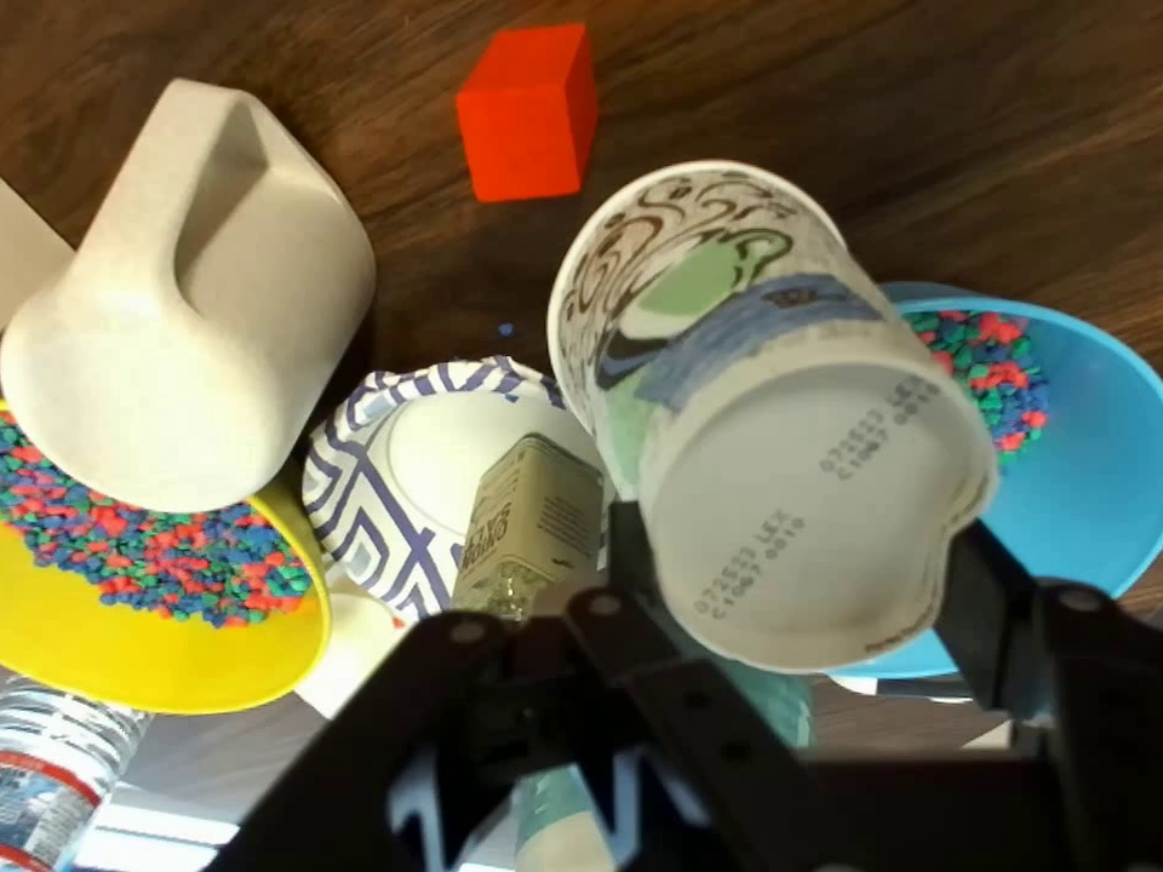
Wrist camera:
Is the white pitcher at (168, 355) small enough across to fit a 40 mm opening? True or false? false
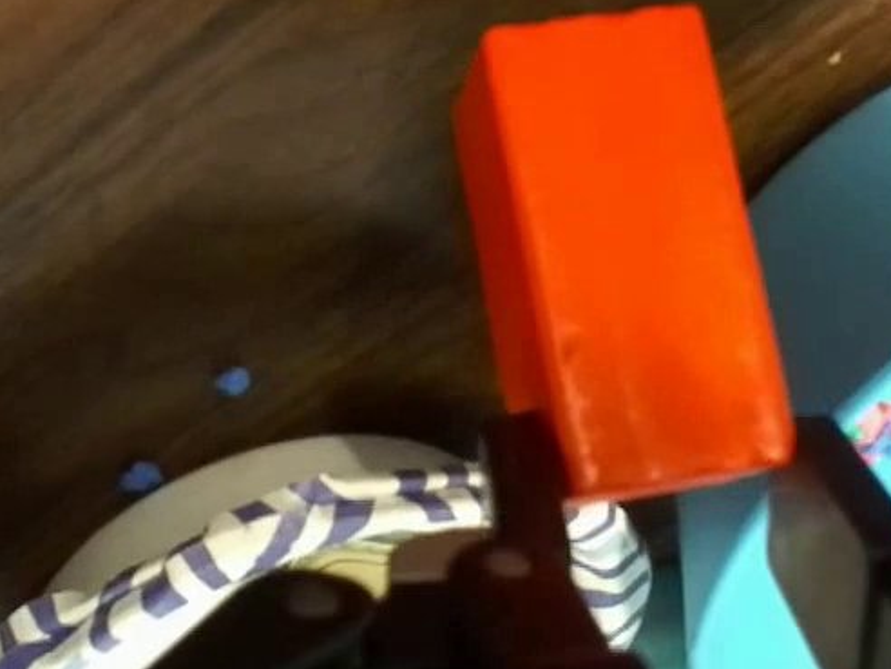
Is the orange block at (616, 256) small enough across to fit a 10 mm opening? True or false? false
